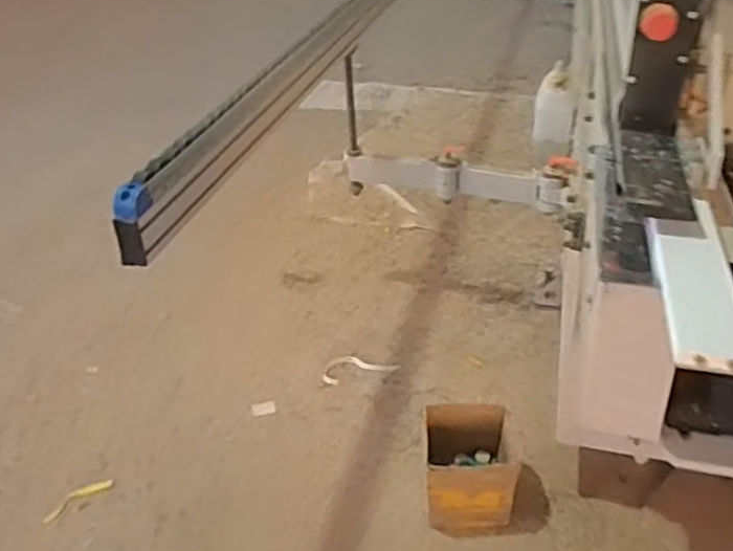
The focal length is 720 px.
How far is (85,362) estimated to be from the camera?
7.053 feet

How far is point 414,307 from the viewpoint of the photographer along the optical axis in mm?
2301

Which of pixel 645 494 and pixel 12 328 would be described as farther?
pixel 12 328

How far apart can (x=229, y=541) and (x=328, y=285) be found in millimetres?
943

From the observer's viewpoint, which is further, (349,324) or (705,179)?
(349,324)

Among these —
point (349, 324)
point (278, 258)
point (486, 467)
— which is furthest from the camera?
point (278, 258)

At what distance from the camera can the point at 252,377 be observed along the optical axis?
2047 millimetres

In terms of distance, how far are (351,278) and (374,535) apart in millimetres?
979

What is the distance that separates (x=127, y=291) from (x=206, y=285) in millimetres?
270

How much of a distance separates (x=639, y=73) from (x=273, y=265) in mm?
1689

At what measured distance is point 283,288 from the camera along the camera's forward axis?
2382mm

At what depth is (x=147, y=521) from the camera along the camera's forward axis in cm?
170.9

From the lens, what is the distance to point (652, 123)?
102.2 cm

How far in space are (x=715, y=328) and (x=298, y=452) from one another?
4.307 ft

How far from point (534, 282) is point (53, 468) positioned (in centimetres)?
144.3

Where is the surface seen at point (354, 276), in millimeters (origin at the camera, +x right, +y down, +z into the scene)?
(-40, -3, 2447)

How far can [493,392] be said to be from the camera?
1983 millimetres

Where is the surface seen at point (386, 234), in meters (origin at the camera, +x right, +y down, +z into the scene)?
(0.076, -0.156, 2.629)

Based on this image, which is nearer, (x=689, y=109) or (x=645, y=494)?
(x=689, y=109)

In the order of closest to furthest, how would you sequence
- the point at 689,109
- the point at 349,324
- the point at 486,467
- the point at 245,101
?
the point at 689,109 → the point at 245,101 → the point at 486,467 → the point at 349,324

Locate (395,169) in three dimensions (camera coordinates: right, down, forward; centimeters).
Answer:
(11.5, -42.5, 281.8)

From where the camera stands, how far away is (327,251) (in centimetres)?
257.7

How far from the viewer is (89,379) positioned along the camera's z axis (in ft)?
6.852
